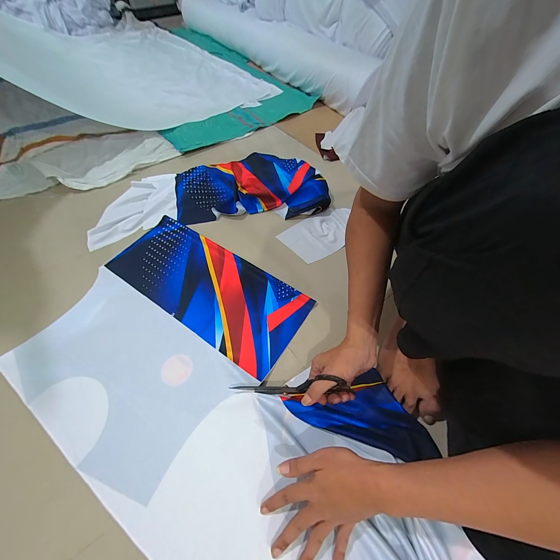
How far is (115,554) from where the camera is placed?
0.361 m

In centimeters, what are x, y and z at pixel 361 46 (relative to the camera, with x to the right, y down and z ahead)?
(32.3, -92.4, 93.9)

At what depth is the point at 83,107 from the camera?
3.325ft

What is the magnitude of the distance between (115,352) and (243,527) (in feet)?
1.308

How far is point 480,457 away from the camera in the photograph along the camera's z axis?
0.276 metres

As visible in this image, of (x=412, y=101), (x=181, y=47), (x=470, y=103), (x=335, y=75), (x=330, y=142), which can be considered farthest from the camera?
(x=181, y=47)

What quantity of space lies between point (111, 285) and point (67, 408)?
277 mm

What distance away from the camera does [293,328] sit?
540 millimetres

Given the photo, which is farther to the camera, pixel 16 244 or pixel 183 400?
pixel 16 244

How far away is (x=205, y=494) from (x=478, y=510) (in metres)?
0.378

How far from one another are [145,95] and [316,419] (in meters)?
1.501

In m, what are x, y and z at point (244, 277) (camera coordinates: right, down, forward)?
(-0.090, -0.006, 0.601)

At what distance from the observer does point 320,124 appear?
98.9 cm

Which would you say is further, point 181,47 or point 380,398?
point 181,47

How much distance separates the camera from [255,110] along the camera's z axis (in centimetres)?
104.1

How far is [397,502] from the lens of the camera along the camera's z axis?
28.9cm

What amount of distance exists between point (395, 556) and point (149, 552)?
1.176 feet

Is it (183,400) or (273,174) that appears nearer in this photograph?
(183,400)

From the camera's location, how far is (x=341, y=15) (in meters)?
0.920

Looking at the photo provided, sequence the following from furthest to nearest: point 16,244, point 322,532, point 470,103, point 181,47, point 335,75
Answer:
1. point 181,47
2. point 335,75
3. point 16,244
4. point 322,532
5. point 470,103

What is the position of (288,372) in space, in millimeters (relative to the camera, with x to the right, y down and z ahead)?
(16, 190, 487)

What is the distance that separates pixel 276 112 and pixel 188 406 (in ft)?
3.728

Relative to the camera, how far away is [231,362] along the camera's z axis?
494 millimetres
